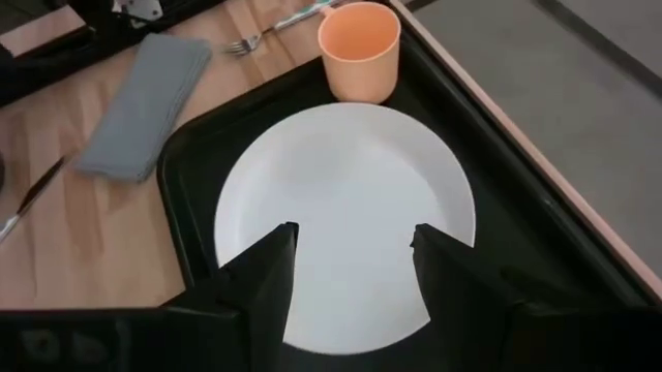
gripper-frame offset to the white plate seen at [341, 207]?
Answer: 0.2 centimeters to the right; 9.6 centimeters down; 23.8 centimeters forward
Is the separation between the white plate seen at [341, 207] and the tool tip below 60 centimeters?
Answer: yes
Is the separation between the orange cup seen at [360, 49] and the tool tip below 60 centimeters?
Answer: yes
